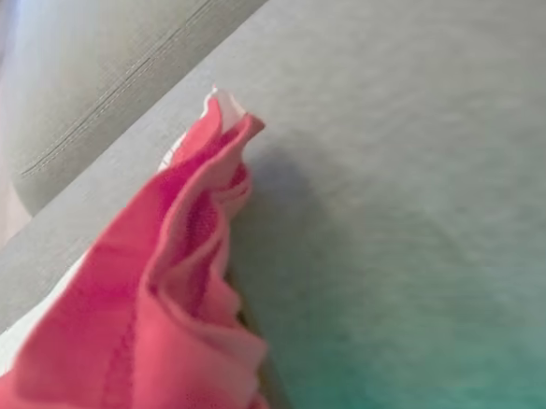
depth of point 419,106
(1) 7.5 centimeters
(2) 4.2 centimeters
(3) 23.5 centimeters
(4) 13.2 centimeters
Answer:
4
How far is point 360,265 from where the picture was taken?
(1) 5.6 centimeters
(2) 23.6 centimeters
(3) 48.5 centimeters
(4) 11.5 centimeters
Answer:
4
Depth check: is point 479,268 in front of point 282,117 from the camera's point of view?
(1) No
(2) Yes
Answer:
2
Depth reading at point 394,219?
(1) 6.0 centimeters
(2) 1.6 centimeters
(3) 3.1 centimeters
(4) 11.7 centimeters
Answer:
4
